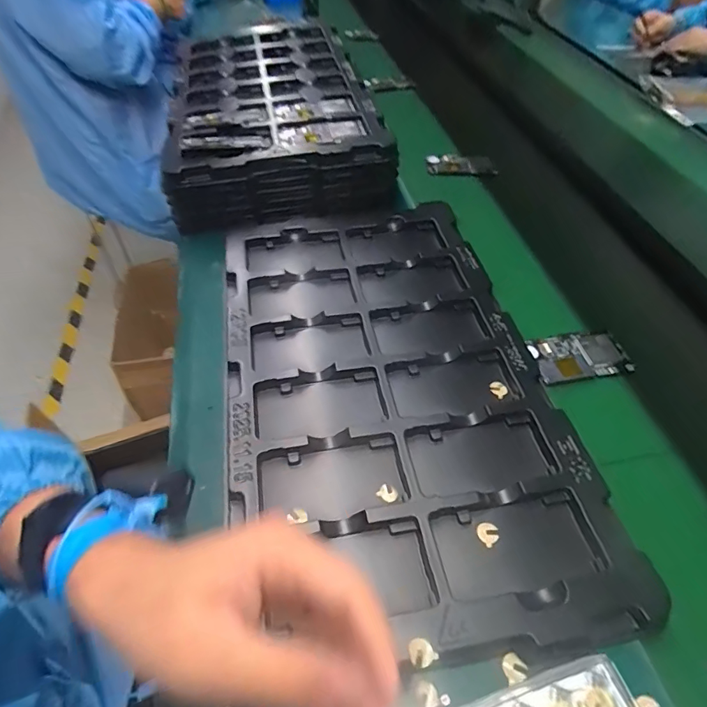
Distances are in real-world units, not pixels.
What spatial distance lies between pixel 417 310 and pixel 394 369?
0.332 feet

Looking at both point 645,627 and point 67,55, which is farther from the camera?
point 67,55

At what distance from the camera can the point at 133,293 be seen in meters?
1.363

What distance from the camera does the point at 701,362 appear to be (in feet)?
1.595

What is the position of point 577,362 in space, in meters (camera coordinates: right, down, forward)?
(0.257, 0.011, 0.527)

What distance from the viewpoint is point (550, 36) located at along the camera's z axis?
1329mm

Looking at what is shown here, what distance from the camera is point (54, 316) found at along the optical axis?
60.97 inches

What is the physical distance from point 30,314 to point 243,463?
1484 mm

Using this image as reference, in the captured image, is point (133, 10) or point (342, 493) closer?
point (342, 493)

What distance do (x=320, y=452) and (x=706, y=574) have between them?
0.381m

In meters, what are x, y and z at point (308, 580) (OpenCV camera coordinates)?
(-0.021, 0.104, 0.211)

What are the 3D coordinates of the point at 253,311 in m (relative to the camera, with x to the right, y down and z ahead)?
(-0.118, -0.049, 0.545)

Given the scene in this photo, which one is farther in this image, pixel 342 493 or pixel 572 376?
pixel 572 376

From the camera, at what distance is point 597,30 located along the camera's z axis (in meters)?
1.855

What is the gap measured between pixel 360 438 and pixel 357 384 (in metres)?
0.066

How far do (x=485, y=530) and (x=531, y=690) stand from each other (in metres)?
0.123

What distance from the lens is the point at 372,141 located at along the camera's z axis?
26.04 inches

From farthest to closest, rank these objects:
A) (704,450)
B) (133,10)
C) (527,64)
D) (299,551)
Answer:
(527,64)
(133,10)
(704,450)
(299,551)

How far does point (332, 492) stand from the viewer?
0.418 m

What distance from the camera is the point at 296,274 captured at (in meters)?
0.601

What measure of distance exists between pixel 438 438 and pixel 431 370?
85 mm

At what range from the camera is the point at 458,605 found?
1.150ft

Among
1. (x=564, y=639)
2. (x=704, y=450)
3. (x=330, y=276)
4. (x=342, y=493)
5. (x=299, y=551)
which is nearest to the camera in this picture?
(x=299, y=551)
